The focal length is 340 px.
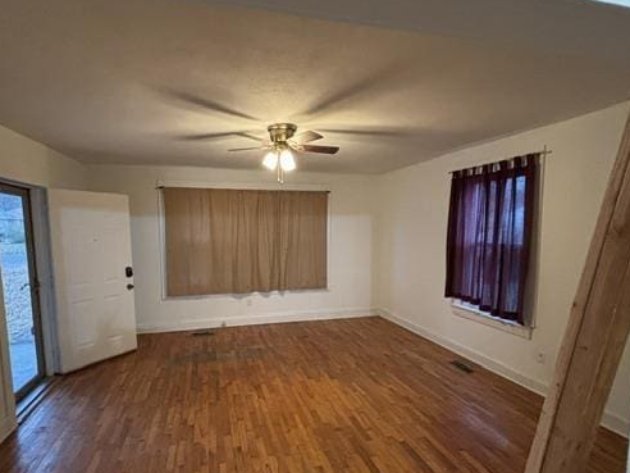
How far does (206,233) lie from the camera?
4.74 m

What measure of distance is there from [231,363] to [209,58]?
3.01 meters

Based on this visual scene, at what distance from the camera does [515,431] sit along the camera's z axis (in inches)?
98.8

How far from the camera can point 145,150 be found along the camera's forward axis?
11.9ft

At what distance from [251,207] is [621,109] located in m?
3.88

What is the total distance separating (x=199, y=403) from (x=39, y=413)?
4.28ft

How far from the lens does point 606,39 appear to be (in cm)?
76

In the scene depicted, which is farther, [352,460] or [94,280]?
[94,280]

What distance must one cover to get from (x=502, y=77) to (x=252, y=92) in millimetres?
1435

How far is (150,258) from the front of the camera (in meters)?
4.55

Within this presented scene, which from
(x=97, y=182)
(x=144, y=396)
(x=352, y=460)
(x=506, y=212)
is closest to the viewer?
(x=352, y=460)

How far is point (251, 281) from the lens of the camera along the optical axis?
4960mm

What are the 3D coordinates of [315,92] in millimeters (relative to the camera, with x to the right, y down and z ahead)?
(-10, -872, 2164)

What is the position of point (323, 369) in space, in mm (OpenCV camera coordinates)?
(74, 1416, 3498)

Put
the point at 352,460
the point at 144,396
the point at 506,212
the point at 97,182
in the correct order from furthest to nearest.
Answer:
1. the point at 97,182
2. the point at 506,212
3. the point at 144,396
4. the point at 352,460

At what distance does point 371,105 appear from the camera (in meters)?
2.43

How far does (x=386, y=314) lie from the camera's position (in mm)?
5466

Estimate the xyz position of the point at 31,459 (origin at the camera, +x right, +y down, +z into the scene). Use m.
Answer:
(-1.88, 1.47, 1.98)

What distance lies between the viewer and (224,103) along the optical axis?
89.7 inches

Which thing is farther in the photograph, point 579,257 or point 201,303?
point 201,303

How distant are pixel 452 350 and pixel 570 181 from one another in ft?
7.05

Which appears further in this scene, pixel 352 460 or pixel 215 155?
pixel 215 155

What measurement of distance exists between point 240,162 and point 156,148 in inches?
41.8
